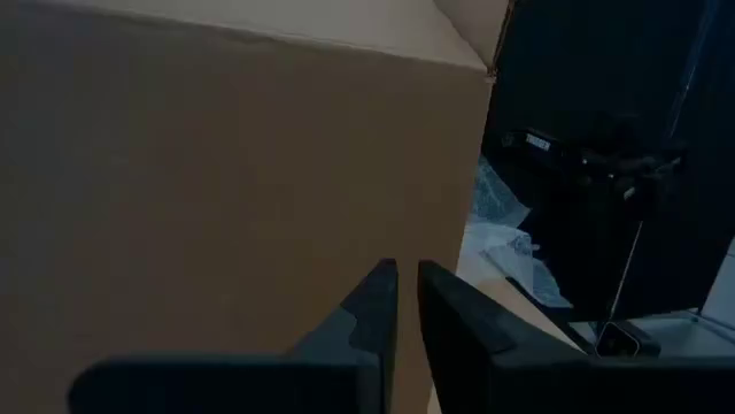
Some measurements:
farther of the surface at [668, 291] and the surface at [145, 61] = surface at [668, 291]
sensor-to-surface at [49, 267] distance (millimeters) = 162
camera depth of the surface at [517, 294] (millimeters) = 524
